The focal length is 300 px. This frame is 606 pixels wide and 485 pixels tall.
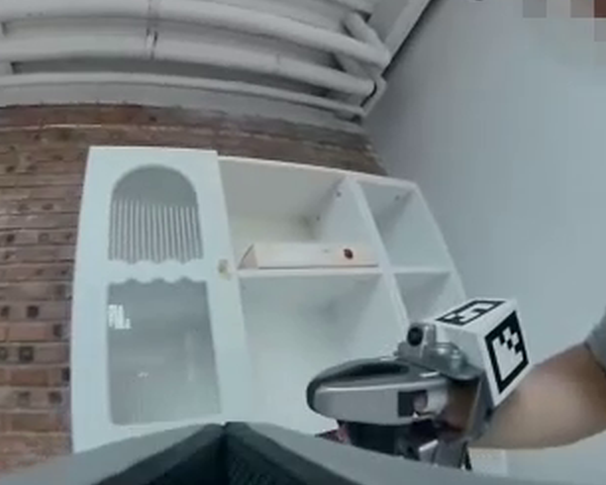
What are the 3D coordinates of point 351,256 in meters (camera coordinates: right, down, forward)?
(0.116, 0.032, 0.725)

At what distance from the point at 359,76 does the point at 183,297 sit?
1311mm

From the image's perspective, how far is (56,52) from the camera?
74.5 cm

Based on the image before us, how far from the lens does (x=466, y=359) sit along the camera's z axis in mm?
226

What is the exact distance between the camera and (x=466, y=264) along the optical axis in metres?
1.257

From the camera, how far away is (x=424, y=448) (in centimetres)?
20.4

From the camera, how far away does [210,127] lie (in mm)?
1211

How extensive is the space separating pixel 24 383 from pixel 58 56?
110.9 cm

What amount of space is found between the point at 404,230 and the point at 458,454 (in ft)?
3.030

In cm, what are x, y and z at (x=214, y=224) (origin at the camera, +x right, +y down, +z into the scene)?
(-17.3, -3.8, 57.7)

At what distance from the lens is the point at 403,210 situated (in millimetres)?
1074

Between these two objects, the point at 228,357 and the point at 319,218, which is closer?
the point at 228,357

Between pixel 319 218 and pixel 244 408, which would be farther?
pixel 319 218

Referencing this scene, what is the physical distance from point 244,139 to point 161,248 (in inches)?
34.61

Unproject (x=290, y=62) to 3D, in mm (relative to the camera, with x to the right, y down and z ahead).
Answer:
(-24, -736, 1155)

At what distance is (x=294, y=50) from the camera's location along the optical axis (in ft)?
4.728

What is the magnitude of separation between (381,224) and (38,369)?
1.206 metres

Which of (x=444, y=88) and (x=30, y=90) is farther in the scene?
(x=444, y=88)

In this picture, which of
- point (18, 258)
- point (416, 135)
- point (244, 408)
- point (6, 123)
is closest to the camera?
point (244, 408)

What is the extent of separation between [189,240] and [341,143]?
1206 mm

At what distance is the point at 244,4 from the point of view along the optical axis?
1.214 meters

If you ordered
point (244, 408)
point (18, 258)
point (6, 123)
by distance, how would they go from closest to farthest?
point (244, 408)
point (18, 258)
point (6, 123)

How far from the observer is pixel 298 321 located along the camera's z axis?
0.823 meters
